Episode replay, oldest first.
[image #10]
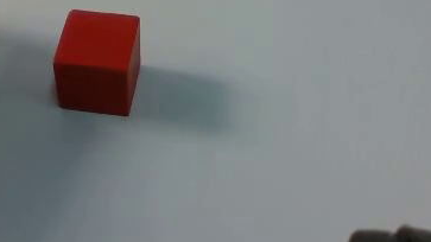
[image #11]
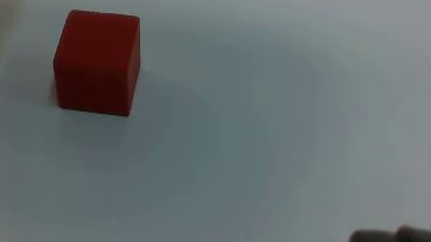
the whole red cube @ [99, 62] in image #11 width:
2.3 inches.
